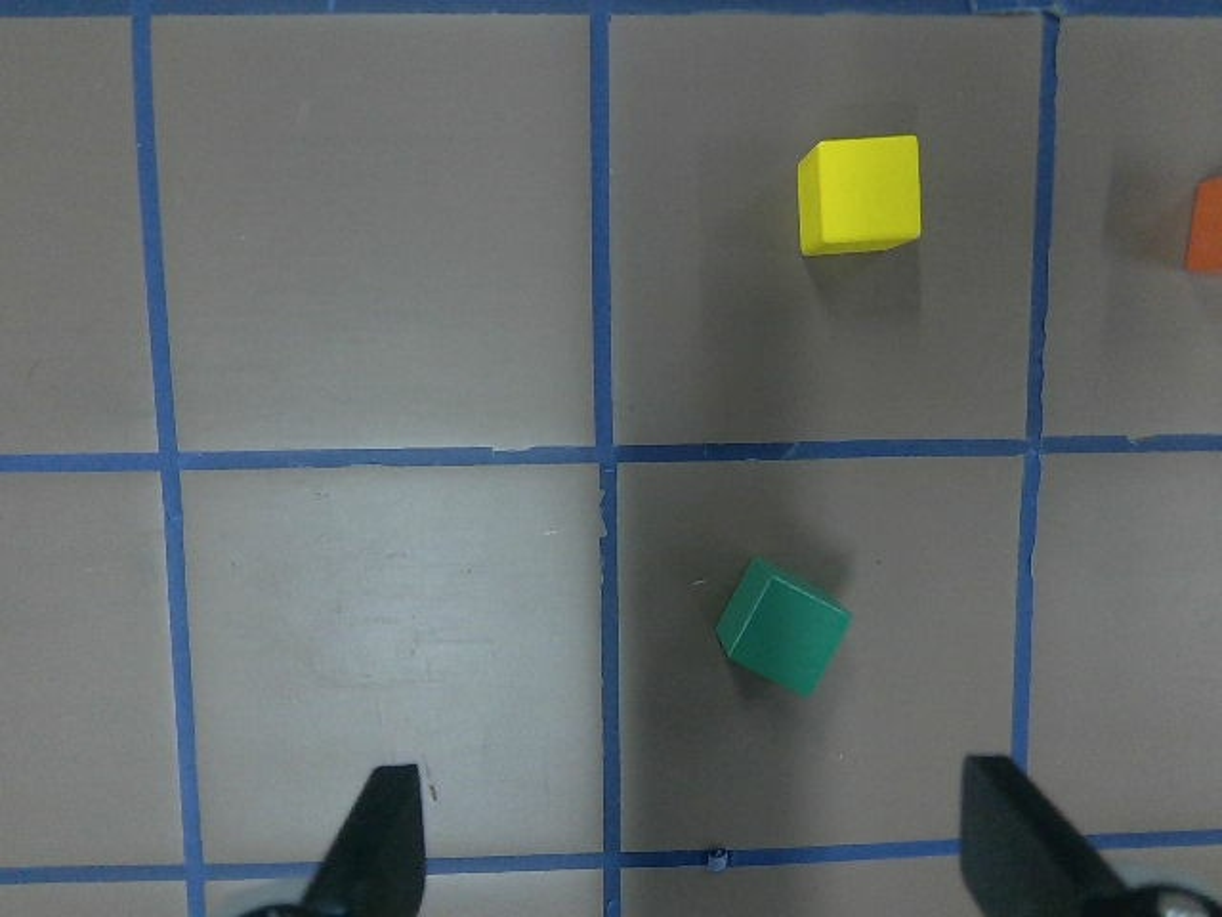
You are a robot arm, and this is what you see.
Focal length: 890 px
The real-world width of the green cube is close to 0.06 m.
